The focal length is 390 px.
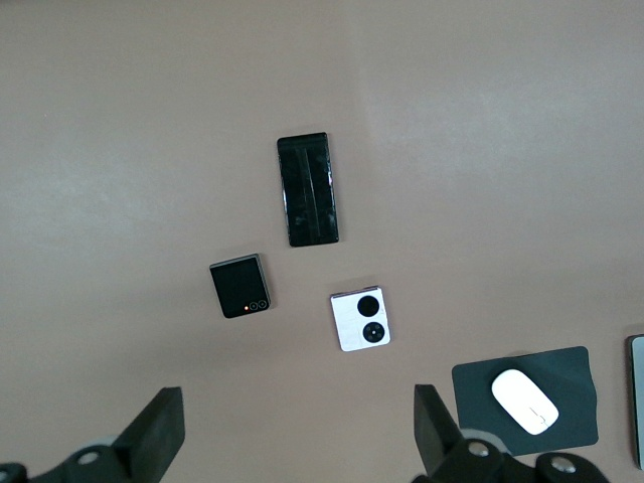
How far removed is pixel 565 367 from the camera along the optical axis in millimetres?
584

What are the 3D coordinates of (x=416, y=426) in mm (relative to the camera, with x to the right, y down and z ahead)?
(34, 68, 146)

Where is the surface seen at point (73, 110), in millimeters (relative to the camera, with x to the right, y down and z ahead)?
(-363, -196, 558)

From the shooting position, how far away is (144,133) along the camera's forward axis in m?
0.560

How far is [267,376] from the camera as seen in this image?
0.598 meters

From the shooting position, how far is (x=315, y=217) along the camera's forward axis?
563 mm

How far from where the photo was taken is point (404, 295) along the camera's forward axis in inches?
22.80

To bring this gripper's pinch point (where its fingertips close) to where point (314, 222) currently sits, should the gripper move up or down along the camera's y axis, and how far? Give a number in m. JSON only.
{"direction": "up", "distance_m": 0.095}

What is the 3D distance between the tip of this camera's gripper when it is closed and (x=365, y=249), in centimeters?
41.9

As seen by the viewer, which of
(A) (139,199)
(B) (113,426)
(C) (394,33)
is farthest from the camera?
(B) (113,426)

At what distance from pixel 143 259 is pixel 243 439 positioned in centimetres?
32.0

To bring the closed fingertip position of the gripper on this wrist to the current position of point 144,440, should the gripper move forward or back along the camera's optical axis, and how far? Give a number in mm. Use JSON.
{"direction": "back", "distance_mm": 46}

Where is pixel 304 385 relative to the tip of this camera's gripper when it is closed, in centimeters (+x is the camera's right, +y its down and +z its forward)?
(-2.2, 15.3, 43.4)

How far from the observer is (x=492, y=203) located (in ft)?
1.837

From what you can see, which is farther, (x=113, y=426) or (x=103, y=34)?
(x=113, y=426)

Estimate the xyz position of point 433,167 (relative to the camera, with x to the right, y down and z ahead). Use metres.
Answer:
(0.154, -0.112, 0.556)

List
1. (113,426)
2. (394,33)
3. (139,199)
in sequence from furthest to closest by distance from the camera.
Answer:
(113,426)
(139,199)
(394,33)

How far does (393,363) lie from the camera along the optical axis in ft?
1.939

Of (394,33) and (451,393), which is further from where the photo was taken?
(451,393)

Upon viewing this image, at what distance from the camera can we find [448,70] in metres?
0.540

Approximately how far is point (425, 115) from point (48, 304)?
629 mm

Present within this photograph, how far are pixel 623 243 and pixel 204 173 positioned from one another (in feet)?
2.022

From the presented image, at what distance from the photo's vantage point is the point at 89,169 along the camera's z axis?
22.35 inches

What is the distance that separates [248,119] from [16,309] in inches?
18.14

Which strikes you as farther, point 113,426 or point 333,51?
point 113,426

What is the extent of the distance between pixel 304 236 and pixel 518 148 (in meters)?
0.330

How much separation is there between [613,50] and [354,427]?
65.6cm
